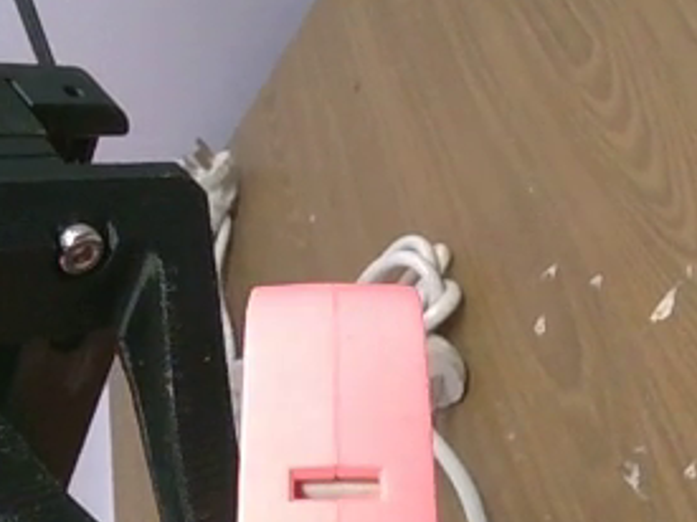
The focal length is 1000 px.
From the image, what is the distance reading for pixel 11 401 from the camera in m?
0.16

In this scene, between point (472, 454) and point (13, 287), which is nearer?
point (13, 287)

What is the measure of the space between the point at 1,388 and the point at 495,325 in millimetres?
288

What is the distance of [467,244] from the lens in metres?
0.46

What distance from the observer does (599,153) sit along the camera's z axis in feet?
1.30

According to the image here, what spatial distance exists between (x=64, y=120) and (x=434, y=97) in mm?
372

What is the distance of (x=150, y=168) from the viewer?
0.494 feet

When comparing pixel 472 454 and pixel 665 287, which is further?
pixel 472 454

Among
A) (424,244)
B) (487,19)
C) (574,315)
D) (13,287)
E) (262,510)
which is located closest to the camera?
(262,510)

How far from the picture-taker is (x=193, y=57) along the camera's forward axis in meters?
0.74

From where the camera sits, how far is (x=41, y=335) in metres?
0.14

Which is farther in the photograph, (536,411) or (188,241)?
(536,411)

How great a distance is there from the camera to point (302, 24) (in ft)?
2.25

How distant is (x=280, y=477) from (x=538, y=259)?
1.116 feet

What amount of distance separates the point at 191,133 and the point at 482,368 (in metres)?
0.43

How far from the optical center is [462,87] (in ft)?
1.62

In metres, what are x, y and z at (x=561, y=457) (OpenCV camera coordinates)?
(0.079, 0.073, 0.367)

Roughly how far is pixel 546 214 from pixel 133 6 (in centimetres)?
40.5

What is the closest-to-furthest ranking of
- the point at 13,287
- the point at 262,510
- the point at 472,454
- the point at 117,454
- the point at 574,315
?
1. the point at 262,510
2. the point at 13,287
3. the point at 574,315
4. the point at 472,454
5. the point at 117,454

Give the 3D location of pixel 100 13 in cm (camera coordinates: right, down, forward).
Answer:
(-17.3, -17.1, 70.4)

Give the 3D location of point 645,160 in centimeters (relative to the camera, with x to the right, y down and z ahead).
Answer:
(11.0, -3.7, 37.4)

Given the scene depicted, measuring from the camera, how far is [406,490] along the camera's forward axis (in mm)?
80

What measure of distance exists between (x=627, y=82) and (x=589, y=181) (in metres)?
0.04
